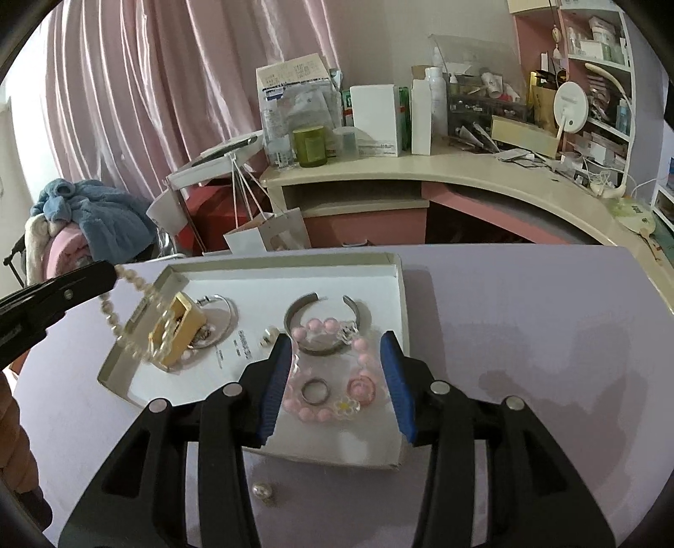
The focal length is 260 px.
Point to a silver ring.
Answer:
[315,390]

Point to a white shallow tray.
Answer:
[398, 295]

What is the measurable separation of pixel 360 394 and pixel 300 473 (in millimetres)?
71

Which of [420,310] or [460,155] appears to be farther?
[460,155]

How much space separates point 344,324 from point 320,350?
32mm

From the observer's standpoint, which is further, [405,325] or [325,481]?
[405,325]

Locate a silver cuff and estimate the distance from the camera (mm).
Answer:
[297,310], 244 mm

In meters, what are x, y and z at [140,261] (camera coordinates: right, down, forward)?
(-0.878, -0.059, 0.926)

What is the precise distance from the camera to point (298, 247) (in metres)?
0.648

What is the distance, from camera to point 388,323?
0.715 ft

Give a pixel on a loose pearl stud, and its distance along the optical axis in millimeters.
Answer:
[260,490], 123 millimeters

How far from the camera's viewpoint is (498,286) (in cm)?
22.7

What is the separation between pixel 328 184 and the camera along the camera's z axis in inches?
26.26

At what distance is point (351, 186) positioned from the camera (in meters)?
0.656

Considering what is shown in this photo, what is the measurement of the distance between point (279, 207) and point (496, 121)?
2.160 feet

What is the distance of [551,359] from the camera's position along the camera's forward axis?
0.156m

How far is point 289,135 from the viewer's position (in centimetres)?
56.6

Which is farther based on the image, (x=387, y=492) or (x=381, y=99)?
(x=381, y=99)

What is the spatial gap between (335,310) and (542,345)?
197 millimetres

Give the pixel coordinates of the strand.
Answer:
(126, 329)

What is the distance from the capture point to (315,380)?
7.40 inches

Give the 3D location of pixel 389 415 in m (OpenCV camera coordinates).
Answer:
(0.037, 0.098, 0.159)

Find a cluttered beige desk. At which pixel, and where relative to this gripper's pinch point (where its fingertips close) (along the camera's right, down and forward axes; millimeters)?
(421, 168), offset (189, -272, 395)
